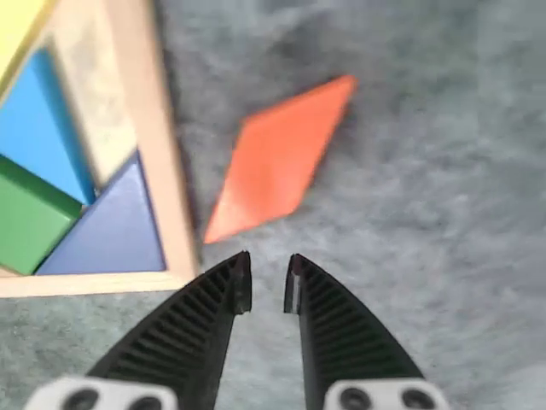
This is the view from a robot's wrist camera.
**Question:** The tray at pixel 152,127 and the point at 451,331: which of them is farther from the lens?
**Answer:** The point at 451,331.

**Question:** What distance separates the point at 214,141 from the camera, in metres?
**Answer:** Around 0.127 m.

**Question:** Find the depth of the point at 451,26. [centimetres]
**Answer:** Around 11.2 cm.

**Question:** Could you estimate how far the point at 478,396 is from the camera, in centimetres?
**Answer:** Around 21.2 cm.

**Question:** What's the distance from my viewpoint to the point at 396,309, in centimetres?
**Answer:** Around 17.4 cm.

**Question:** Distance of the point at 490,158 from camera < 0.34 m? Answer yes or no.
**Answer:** Yes.

